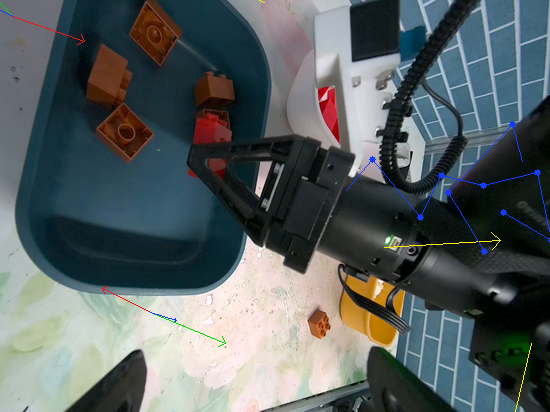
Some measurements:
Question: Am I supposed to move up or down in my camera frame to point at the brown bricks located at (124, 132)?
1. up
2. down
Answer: 1

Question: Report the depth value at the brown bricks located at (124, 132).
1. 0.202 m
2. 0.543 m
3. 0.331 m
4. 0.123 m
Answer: 1

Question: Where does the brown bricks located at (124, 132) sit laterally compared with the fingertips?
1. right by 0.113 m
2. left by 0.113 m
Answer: 2

